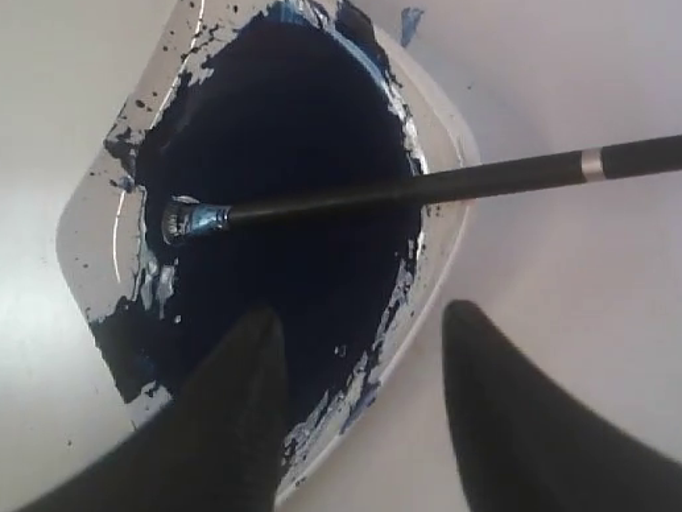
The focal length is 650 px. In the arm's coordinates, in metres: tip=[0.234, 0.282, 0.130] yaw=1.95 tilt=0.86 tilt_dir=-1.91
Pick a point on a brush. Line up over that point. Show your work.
Brush: pixel (189, 219)
Going straight down, the gripper lands at: (603, 336)
Error right in the image: about -0.218 m
Error up in the image: about 0.051 m
Image right, in the arm's axes = (cos(yaw), sin(yaw)) = (cos(1.95), sin(1.95)) = (-0.370, 0.929)
Image up, in the arm's axes = (-sin(yaw), cos(yaw)) = (-0.929, -0.370)
Move = error right * image right + error up * image up = -0.218 * (-0.370, 0.929) + 0.051 * (-0.929, -0.370) = (0.033, -0.221) m
New position = tip + move = (0.234, 0.282) + (0.033, -0.221) = (0.267, 0.061) m
Length of the move = sqrt(0.033^2 + (-0.221)^2) = 0.223 m
Already lined up (within 0.02 m)? 0.223 >= 0.02, so no
